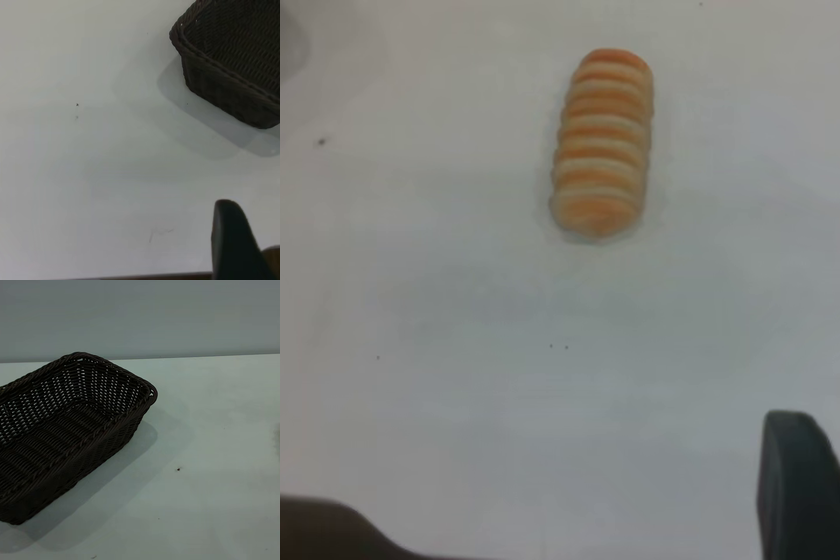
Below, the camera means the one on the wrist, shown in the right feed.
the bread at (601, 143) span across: 6.3 centimetres.
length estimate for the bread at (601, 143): 13.8 centimetres.
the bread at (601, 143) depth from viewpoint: 46.3 centimetres.
